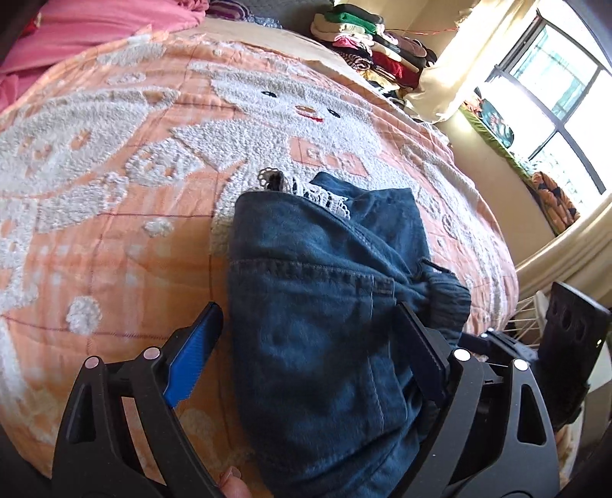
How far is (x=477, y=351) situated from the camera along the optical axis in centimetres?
16.7

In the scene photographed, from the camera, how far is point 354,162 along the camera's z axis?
11.08 inches

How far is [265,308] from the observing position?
3.74 inches

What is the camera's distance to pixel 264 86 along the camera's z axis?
0.31 m

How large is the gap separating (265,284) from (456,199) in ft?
1.42

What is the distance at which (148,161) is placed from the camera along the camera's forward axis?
0.500 feet

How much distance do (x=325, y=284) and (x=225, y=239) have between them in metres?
0.08

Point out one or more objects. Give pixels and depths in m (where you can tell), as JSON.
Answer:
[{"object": "window", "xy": [554, 77]}, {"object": "peach bedspread", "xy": [114, 191], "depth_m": 0.128}]

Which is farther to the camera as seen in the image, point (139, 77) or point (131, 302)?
point (139, 77)

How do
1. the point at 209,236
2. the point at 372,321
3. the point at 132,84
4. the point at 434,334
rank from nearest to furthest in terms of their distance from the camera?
1. the point at 434,334
2. the point at 372,321
3. the point at 209,236
4. the point at 132,84

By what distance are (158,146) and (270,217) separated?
141 millimetres

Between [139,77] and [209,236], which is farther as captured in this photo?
[139,77]

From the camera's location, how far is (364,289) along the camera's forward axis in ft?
0.36

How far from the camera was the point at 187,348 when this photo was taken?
75mm

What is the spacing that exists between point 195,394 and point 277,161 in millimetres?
199

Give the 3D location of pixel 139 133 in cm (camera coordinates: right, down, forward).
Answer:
(-15.4, -10.3, 16.2)

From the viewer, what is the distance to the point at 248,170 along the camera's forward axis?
191mm

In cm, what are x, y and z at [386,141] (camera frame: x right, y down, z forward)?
(15.5, -19.4, 39.6)
